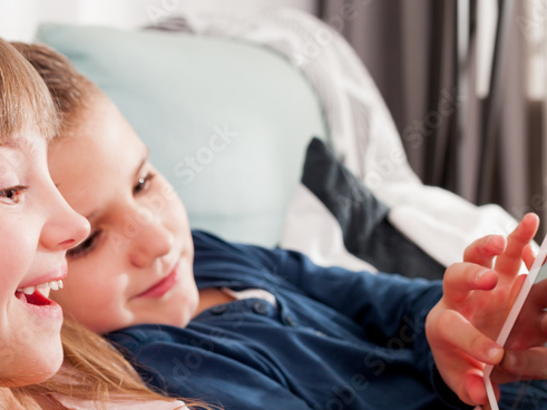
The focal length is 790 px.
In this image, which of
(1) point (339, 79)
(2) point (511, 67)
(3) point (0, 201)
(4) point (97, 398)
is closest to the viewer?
(3) point (0, 201)

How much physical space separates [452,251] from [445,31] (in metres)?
0.98

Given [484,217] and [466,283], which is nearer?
[466,283]

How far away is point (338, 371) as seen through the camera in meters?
0.86

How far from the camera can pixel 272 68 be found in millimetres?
1349

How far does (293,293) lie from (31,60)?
0.41m

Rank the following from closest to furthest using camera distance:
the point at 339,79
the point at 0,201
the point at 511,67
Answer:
the point at 0,201, the point at 339,79, the point at 511,67

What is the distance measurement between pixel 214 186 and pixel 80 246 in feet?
1.07

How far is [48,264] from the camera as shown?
1.95 ft

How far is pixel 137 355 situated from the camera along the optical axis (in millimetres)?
778

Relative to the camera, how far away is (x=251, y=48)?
53.9 inches

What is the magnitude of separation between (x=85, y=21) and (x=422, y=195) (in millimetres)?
709

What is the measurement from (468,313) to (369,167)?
80cm

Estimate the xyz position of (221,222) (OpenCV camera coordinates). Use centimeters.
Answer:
(-7, 2, 111)

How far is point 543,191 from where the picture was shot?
217cm

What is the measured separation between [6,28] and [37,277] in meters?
0.83

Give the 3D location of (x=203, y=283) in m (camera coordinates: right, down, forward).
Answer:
(-0.08, 0.09, 0.95)

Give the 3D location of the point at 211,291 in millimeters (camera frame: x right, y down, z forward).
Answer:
(-76, 105, 962)

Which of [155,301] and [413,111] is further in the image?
[413,111]

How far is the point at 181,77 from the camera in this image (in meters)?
1.12

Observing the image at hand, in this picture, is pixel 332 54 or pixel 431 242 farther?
pixel 332 54

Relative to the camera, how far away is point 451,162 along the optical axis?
1.88 m

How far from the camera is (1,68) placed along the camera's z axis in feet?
1.95
